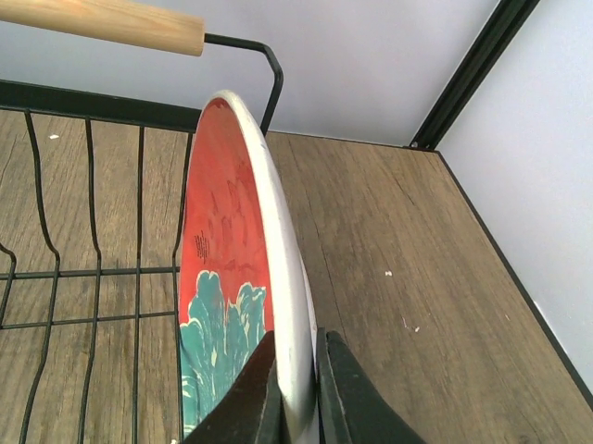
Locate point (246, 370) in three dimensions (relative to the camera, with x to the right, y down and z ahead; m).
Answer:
(-0.010, 0.029, 0.071)

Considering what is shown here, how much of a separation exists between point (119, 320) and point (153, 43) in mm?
198

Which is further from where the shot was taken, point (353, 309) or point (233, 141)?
point (353, 309)

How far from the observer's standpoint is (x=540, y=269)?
0.42 meters

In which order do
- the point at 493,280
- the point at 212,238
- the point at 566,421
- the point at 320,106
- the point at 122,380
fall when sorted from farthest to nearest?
the point at 320,106, the point at 493,280, the point at 566,421, the point at 122,380, the point at 212,238

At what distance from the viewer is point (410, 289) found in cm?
36.5

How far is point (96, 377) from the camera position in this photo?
24.2cm

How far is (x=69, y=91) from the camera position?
0.19 metres

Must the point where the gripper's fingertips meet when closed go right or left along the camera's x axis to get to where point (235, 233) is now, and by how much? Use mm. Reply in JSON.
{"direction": "left", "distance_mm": 33}

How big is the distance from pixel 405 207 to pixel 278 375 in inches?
15.92

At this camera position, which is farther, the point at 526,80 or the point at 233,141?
the point at 526,80

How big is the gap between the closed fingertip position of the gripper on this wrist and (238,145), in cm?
10.1

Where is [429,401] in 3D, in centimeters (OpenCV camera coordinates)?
(11.1, 14.8, 29.4)

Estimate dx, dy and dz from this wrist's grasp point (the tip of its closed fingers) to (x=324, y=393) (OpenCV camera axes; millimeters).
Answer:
(4, -2, -27)

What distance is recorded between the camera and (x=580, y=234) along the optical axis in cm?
38.4

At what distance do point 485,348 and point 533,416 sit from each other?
0.208ft

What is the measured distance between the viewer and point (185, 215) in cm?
23.5

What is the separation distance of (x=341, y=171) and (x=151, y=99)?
0.27 metres

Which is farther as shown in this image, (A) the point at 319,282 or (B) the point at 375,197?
(B) the point at 375,197

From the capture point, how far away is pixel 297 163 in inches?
17.54

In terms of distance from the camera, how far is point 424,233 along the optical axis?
42.7 centimetres

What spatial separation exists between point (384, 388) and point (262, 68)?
1.307 feet

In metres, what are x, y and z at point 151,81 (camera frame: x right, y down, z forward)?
(-0.184, -0.180, 0.460)

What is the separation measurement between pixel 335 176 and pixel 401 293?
0.17m

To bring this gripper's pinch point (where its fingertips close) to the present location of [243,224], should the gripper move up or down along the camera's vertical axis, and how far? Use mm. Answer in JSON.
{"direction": "up", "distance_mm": 33}

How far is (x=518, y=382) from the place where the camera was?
329 millimetres

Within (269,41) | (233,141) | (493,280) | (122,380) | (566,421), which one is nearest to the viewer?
(233,141)
